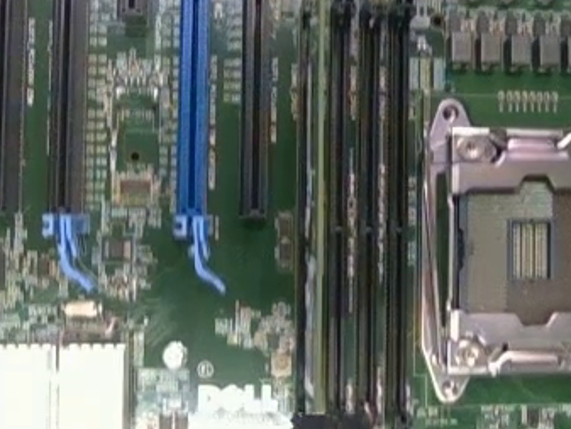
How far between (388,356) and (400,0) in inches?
4.74

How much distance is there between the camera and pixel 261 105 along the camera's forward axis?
0.227m

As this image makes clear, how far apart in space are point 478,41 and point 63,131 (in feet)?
0.475

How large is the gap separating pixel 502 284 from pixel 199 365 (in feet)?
0.354

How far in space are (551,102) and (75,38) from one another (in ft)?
0.548

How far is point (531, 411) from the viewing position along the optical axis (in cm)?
23.4

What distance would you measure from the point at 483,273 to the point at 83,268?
13.6 cm

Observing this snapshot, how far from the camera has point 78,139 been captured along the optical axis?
0.225 meters

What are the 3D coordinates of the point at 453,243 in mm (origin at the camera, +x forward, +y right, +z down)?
(229, 58, 10)

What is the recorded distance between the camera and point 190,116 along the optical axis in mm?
223

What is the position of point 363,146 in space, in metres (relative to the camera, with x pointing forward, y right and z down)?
(0.229, 0.027, -0.024)

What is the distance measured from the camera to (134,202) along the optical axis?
22.7 centimetres

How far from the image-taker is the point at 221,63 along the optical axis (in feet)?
0.749

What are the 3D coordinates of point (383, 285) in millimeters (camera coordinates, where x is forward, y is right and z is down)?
(230, 34, 24)

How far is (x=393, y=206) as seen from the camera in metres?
0.230

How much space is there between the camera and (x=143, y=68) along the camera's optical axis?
0.227m

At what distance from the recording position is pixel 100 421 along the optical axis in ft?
0.719

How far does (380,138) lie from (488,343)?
8.0 cm
